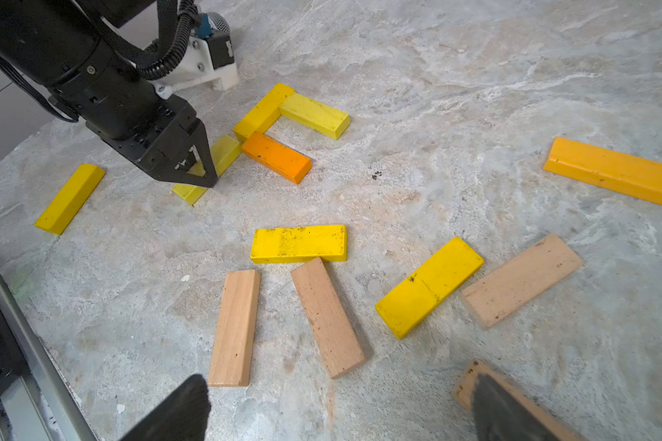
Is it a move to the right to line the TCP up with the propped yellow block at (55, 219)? no
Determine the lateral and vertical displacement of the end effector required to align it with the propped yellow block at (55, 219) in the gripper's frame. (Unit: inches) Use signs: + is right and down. -13.3, 2.7
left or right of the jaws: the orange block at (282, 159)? left
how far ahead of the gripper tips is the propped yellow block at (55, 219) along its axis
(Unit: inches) 9.8
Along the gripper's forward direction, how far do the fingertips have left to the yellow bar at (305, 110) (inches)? 12.4
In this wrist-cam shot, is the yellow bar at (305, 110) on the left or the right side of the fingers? left
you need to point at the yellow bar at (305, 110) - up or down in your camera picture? up
